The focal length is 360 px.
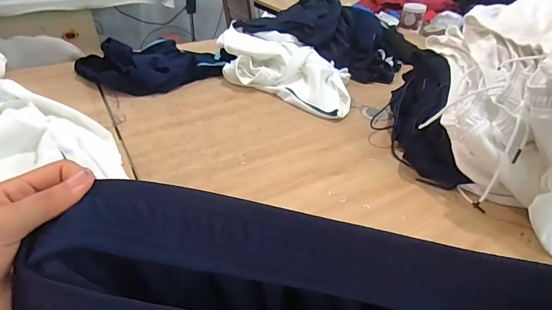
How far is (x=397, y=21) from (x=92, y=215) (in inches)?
58.41

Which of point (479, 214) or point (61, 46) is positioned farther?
point (61, 46)

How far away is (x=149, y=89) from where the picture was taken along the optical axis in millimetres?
957

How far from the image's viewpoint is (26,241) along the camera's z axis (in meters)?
0.205

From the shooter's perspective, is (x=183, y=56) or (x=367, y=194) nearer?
(x=367, y=194)

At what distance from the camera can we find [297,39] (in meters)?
1.055

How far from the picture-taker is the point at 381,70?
3.508 ft

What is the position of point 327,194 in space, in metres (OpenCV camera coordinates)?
(0.097, 0.075, 0.678)

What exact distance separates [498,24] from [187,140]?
2.184ft

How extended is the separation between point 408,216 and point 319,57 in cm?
55.2

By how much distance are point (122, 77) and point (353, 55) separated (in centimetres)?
66.8

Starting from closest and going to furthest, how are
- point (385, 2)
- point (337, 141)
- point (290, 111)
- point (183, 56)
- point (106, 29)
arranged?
1. point (337, 141)
2. point (290, 111)
3. point (183, 56)
4. point (385, 2)
5. point (106, 29)

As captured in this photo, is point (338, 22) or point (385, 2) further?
point (385, 2)

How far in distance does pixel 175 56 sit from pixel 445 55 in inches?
28.17

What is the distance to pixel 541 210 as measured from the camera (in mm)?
559

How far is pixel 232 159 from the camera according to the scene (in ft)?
2.473

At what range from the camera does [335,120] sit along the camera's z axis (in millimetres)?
884

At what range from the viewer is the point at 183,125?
850 mm

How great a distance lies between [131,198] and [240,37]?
35.42 inches

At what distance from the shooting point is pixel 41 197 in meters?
0.210

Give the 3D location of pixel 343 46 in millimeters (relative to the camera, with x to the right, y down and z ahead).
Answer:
(208, -332, 1096)

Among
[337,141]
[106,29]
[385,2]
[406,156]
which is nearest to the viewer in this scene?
[406,156]

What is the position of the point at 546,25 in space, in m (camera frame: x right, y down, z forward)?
(0.471, -0.226, 0.625)
